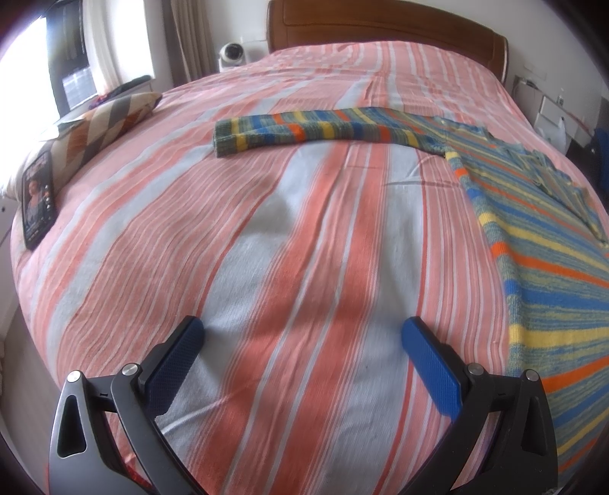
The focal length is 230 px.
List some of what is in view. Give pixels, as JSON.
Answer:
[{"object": "patterned pillow", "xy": [102, 129]}, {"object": "wooden headboard", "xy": [380, 27]}, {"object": "knit sweater", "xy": [540, 243]}, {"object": "phone", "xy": [38, 201]}]

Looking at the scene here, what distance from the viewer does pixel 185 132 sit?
0.24m

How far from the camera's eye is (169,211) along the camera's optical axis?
0.460 feet

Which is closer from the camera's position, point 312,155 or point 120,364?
point 120,364

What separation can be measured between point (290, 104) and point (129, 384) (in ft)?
1.12

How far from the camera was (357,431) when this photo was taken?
6.6 cm

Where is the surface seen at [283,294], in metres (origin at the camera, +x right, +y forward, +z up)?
(-0.008, 0.102, -0.018)

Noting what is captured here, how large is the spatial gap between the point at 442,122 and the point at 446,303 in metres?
0.32

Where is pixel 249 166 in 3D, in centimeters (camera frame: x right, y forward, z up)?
(-4.2, 17.5, 6.8)

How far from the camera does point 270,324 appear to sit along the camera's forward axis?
0.308 feet

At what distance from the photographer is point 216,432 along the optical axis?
0.07 metres

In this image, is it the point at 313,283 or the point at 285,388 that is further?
the point at 313,283

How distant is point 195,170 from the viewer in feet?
0.57

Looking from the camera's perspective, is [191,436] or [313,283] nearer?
[191,436]

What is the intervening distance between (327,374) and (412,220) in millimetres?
99

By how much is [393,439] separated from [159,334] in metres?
0.11

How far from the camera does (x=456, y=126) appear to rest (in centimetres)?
27.0

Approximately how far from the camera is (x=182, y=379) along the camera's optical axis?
0.07 m
